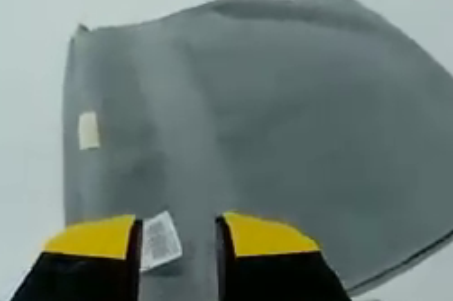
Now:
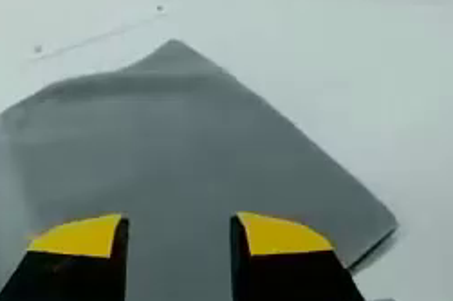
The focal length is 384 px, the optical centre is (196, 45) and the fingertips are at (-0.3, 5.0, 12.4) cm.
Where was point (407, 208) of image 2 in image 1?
out of view
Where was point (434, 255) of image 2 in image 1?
out of view
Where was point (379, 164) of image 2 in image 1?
out of view
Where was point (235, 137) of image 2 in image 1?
[398, 73]
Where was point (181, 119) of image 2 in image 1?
[346, 51]
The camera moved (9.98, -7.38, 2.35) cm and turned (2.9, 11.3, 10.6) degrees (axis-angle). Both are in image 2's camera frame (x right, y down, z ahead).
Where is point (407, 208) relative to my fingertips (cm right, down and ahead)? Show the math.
In image 1: out of view, so can't triangulate
Depth ≈ 26.6 cm
Right of the camera ≈ 17.8 cm
Down from the camera ≈ 13.8 cm
Offset = (right, down, depth) - fingertips = (17.8, 13.8, 26.6) - (-0.3, 5.0, 12.4) = (18.1, 8.8, 14.2) cm
Between the fingers? no
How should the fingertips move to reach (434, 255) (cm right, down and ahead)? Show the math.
In image 1: out of view, so can't triangulate
Depth ≈ 22.3 cm
Right of the camera ≈ 18.6 cm
Down from the camera ≈ 16.4 cm
Offset = (right, down, depth) - fingertips = (18.6, 16.4, 22.3) - (-0.3, 5.0, 12.4) = (18.9, 11.4, 9.9) cm
Between the fingers? no
